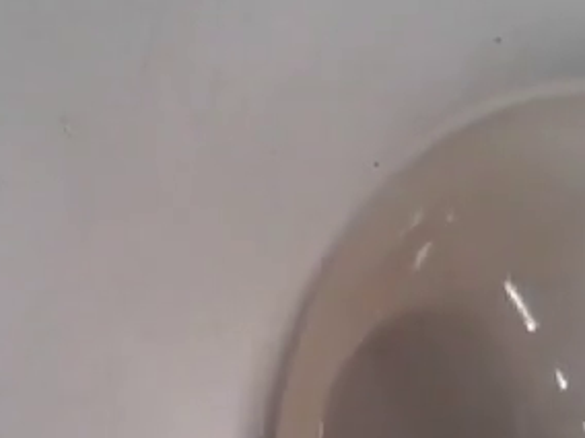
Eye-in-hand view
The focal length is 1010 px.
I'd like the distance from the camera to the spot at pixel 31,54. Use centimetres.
Around 17.9 centimetres.
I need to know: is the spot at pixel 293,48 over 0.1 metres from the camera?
Yes.
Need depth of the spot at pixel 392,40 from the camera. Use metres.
Around 0.211 metres.
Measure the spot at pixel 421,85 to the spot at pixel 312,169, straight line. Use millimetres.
Around 32 millimetres.
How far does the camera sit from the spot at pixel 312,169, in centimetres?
Around 19.8 centimetres.
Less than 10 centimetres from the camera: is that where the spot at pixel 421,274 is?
No.
